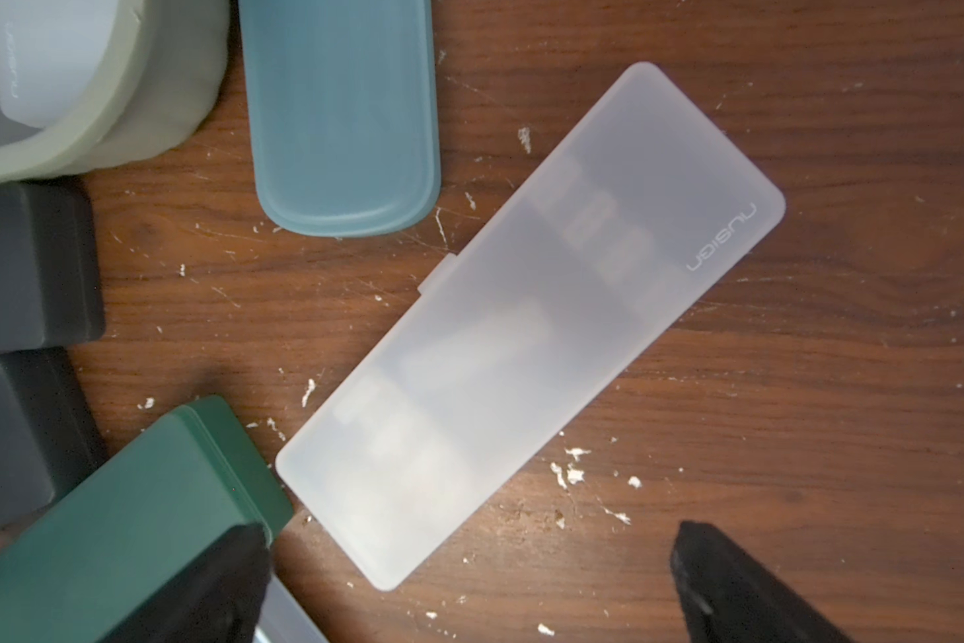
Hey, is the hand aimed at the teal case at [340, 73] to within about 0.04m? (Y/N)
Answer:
N.
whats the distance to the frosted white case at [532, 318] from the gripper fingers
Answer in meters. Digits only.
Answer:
0.087
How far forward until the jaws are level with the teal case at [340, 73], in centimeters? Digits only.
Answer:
12.9
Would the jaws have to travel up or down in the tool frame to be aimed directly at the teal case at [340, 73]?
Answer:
up
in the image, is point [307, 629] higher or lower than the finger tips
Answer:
Lower.
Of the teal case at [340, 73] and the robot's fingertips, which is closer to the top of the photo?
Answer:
The teal case at [340, 73].
